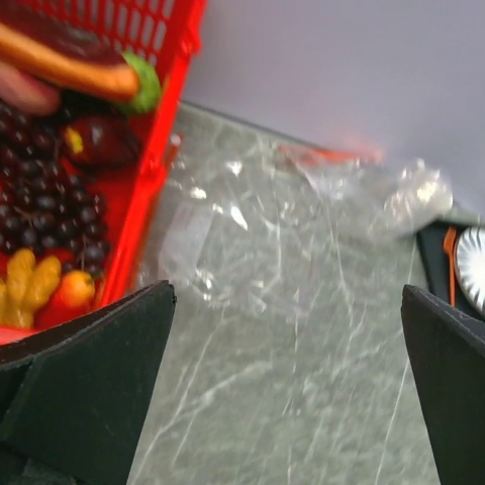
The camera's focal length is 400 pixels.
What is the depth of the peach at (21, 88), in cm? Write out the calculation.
Physical size ≈ 4.0 cm
Opposite edges: (13, 105), (29, 75)
Size in pixels = sqrt((29 - 13)^2 + (105 - 75)^2) = 34 px
Depth = focal length * physical size / size in pixels = 400 * 4.0 / 34 = 47.1 cm
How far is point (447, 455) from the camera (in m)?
0.102
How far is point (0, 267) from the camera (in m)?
0.425
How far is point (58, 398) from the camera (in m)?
0.080
